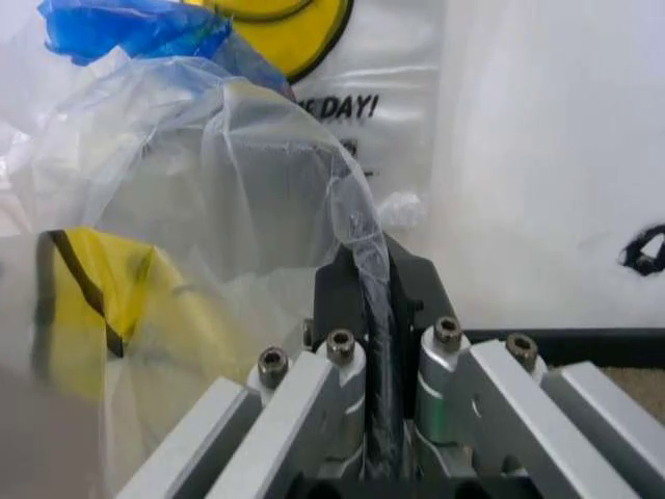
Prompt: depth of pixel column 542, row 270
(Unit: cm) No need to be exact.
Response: Depth: 41 centimetres.

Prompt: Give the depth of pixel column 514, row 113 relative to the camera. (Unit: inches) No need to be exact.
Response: Maybe 13 inches.

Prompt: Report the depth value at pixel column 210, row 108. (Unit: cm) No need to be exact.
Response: About 13 centimetres from the camera.

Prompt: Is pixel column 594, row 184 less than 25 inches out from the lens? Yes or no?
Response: Yes.

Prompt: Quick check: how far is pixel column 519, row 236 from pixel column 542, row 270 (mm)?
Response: Best guess: 54 millimetres.

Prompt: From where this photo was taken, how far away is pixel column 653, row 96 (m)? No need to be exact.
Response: Estimated at 0.32 metres.

